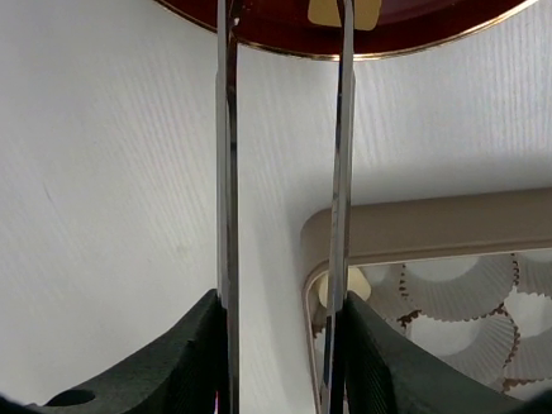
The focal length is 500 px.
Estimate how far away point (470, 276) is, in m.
0.311
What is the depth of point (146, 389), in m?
0.077
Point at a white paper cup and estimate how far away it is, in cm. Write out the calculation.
Position in the image: (456, 288)
Opposite edges: (407, 293), (512, 284)
Size in the image = sqrt((512 - 407)**2 + (293 - 284)**2) = 105 px
Real size ~ 6.3 cm
Distance from the camera = focal length * real size / size in the image = 500 * 6.3 / 105 = 30.0 cm
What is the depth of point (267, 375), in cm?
37.2
